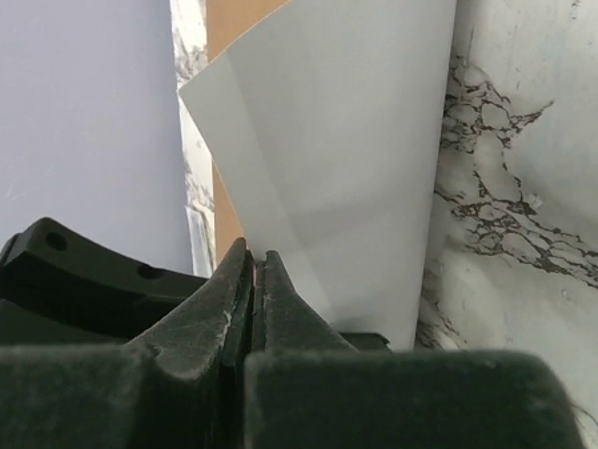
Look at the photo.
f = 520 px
Which is nearer to the camera, would you say: the surface at (201, 343) or the surface at (333, 303)?
the surface at (201, 343)
Q: distance between the surface at (15, 260) and the surface at (255, 256)?
78 mm
I need to know: is the surface at (368, 427) over 20 mm from the camera? (yes/no)
yes
From where the camera is, is the surface at (255, 256) the more distant one compared to the surface at (462, 53)? (yes/no)
no
Please determine how far apart the surface at (380, 275) and the surface at (201, 343) are.
105 mm
